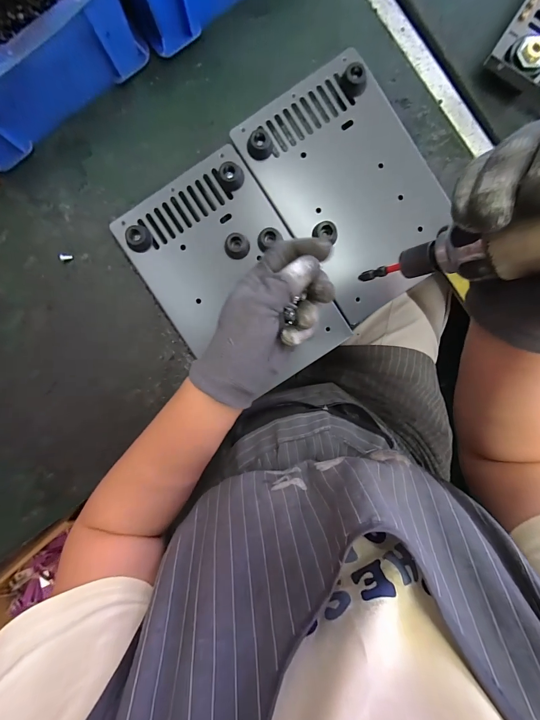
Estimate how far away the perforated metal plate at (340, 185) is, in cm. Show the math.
Edges: (286, 91), (410, 286)
Actual span: about 23.4 cm
Span in pixels = sqrt((410 - 286)^2 + (286 - 91)^2) = 231 px
Focal length: about 320 px
Depth = focal length * actual span / span in pixels = 320 * 23.4 / 231 = 32.4 cm
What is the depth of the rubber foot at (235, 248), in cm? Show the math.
Edges: (237, 232), (237, 260)
Actual span: about 2.7 cm
Span in pixels = 260 - 232 = 28 px
Depth = focal length * actual span / span in pixels = 320 * 2.7 / 28 = 30.9 cm
